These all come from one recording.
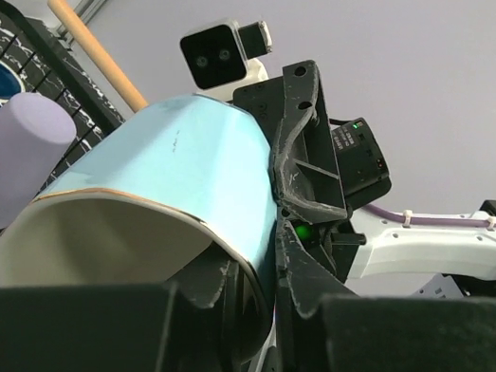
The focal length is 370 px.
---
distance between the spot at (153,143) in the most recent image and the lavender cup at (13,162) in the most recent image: 11.1 inches
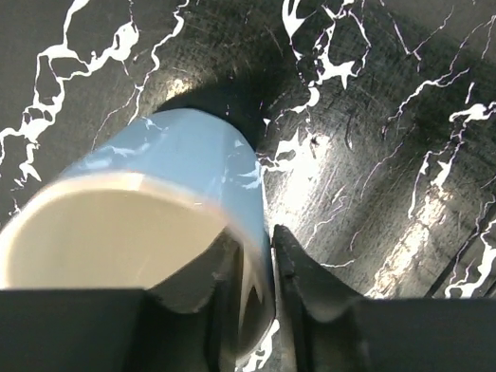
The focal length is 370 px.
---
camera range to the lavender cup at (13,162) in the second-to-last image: 13.2 inches
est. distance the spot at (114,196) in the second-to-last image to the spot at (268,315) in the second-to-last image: 2.2 inches
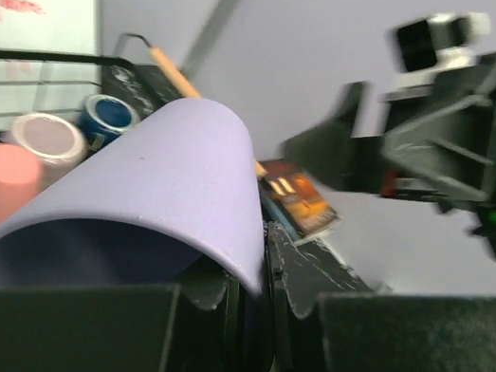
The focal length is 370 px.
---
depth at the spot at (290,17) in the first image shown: 27.7 inches
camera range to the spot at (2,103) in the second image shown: 8.1 inches
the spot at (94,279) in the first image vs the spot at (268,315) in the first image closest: the spot at (268,315) in the first image
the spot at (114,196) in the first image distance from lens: 3.7 inches
